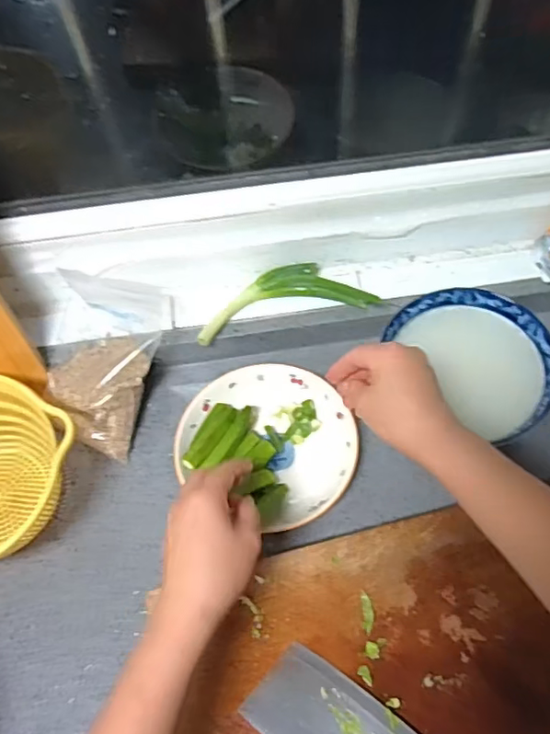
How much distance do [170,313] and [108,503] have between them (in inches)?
8.21

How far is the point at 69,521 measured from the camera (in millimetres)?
556

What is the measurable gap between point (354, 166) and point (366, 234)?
0.06 metres

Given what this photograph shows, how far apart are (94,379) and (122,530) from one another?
15.1 cm

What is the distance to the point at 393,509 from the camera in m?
0.53

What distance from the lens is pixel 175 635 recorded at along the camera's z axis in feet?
1.08

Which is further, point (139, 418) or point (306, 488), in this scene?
point (139, 418)

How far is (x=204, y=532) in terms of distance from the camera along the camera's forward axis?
37.2 centimetres

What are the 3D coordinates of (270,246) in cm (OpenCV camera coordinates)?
(-0.1, -11.6, 61.0)

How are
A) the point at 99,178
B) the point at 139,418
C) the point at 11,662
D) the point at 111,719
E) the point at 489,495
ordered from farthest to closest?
the point at 99,178
the point at 139,418
the point at 11,662
the point at 489,495
the point at 111,719

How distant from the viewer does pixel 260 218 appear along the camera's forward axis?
591mm

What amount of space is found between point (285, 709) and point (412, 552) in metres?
0.17

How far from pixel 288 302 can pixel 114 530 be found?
29.0 centimetres

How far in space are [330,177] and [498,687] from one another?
0.49m

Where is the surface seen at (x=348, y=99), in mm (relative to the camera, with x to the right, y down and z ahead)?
(78, -262, 626)

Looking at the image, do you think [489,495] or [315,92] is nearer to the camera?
[489,495]

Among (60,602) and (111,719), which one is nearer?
(111,719)

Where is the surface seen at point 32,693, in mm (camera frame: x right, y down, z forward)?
(-216, 291, 477)

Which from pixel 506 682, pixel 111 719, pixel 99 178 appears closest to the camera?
pixel 111 719

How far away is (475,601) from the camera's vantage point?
0.45 metres

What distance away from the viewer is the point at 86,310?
0.61 meters

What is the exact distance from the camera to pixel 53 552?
539 millimetres

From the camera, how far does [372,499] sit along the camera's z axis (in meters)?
0.54
